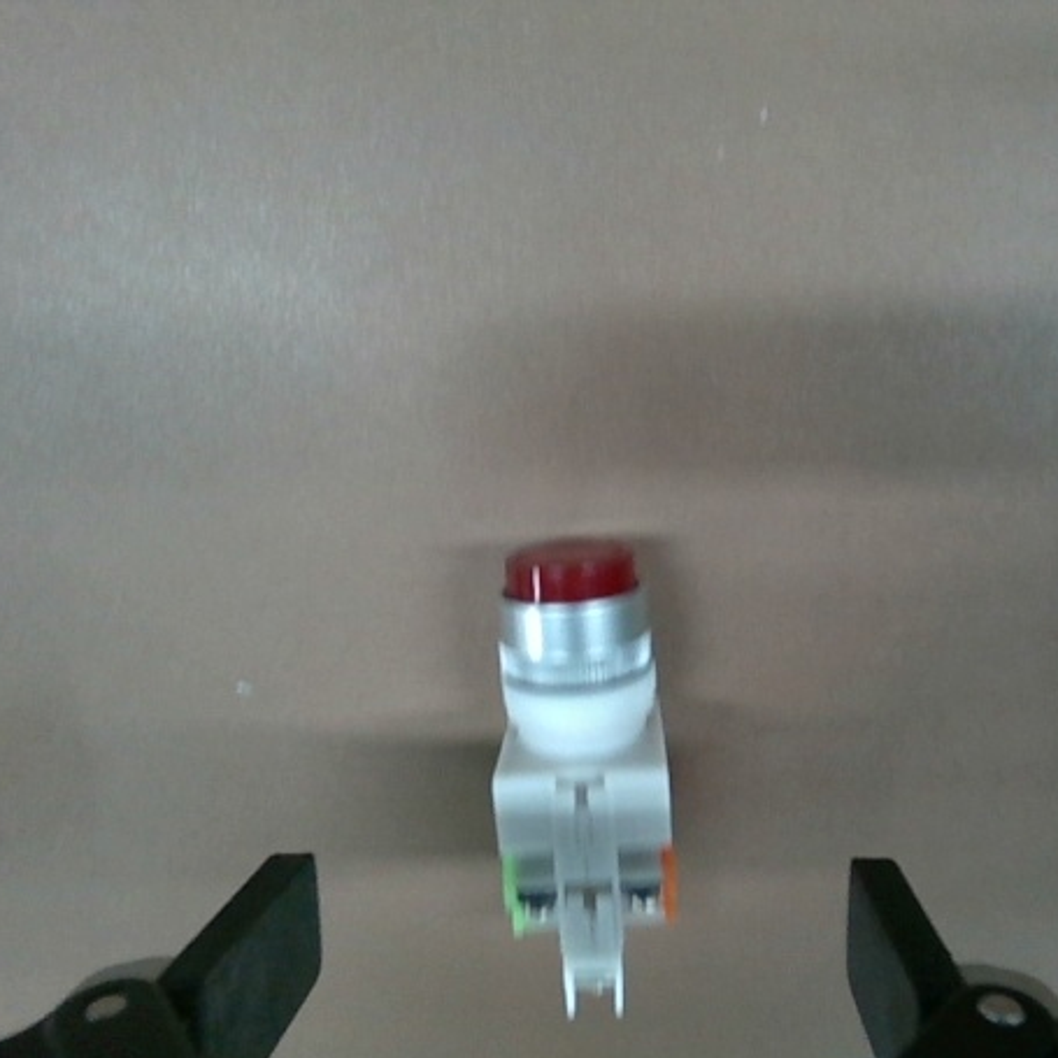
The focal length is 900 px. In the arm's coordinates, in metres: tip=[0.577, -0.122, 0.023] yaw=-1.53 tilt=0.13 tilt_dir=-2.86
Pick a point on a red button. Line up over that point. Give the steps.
Red button: at (577, 766)
Spot straight below the gripper: (583, 908)
Gap right in the picture ≈ 0.000 m
Gap up in the picture ≈ 0.029 m
Picture right, in the arm's axes = (cos(yaw), sin(yaw)) = (cos(-1.53), sin(-1.53)) = (0.041, -0.999)
Picture up, in the arm's axes = (-sin(yaw), cos(yaw)) = (0.999, 0.041)
Move = gap right × picture right + gap up × picture up = 0.000 × (0.041, -0.999) + 0.029 × (0.999, 0.041) = (0.029, 0.001) m
Goal = tip + move = (0.577, -0.122) + (0.029, 0.001) = (0.606, -0.121) m
Length of the move = √(0.029² + 0.001²) = 0.029 m
Lined up before the move (within 0.02 m)? 0.029 ≥ 0.02, so no
